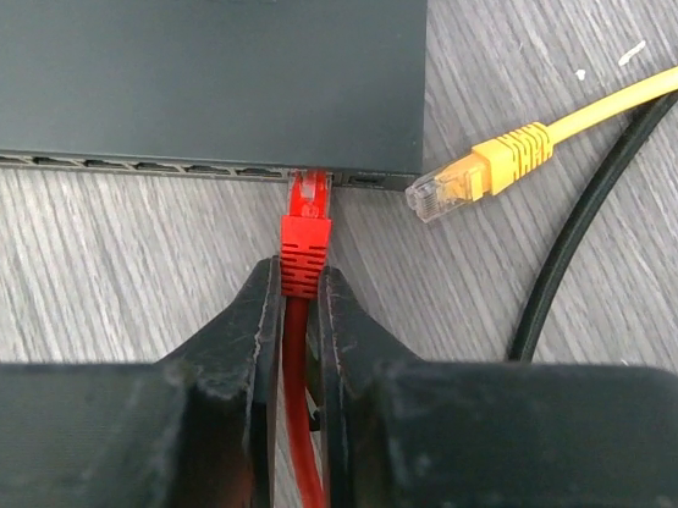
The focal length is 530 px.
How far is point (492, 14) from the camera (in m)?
0.165
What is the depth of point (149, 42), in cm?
13.8
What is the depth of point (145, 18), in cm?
13.9
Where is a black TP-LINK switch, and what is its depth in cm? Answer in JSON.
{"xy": [113, 47], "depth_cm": 13.8}
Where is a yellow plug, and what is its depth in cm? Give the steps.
Position in the image: (512, 154)
Edges: (410, 207), (550, 137)
Size in pixels = √((550 - 410)² + (207 - 137)²) = 157 px
Physical size ≈ 4.4 cm
Distance = focal length × physical size / size in pixels = 530 × 4.4 / 157 = 14.9 cm
